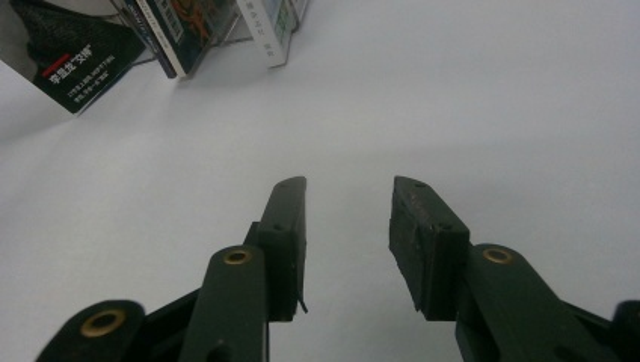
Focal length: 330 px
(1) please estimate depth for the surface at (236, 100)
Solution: 25.4 cm.
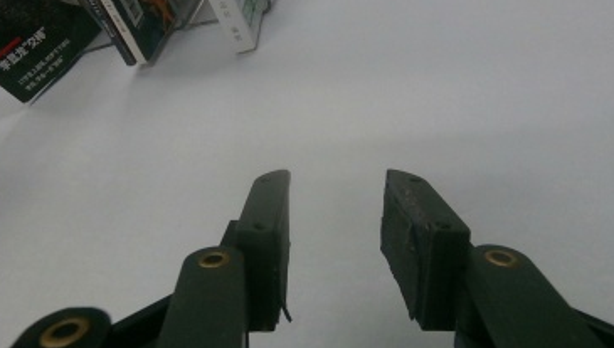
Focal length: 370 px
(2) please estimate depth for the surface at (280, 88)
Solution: 23.0 cm.
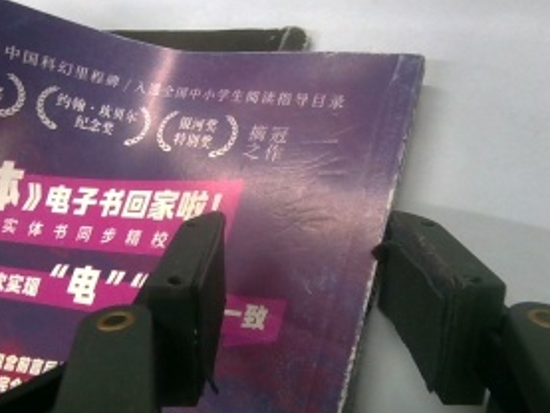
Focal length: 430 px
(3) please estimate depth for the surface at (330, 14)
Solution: 14.0 cm.
